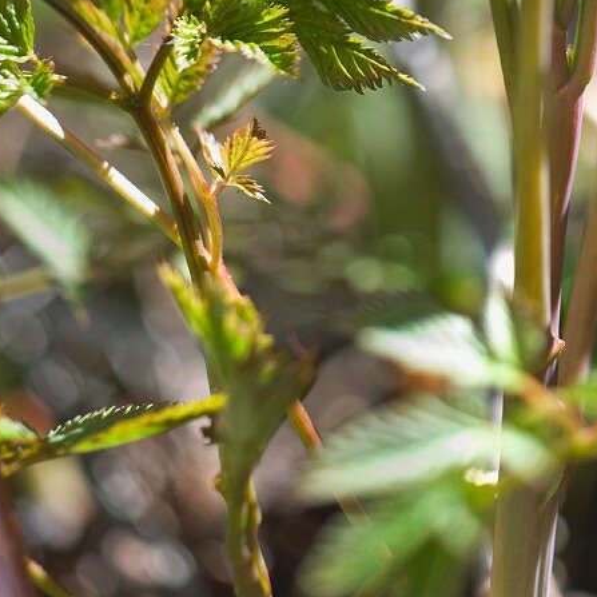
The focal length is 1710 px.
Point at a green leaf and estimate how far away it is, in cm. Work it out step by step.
Position in the image: (420, 452)
Opposite edges: (305, 472), (540, 440)
Apparent span = √((540 − 305)² + (472 − 440)²) = 237 px
Real span ≈ 4.0 cm
Distance from the camera = focal length × real span / apparent span = 1710 × 4.0 / 237 = 28.9 cm
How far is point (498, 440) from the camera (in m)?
0.294
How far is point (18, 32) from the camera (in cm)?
32.8
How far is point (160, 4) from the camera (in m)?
0.344
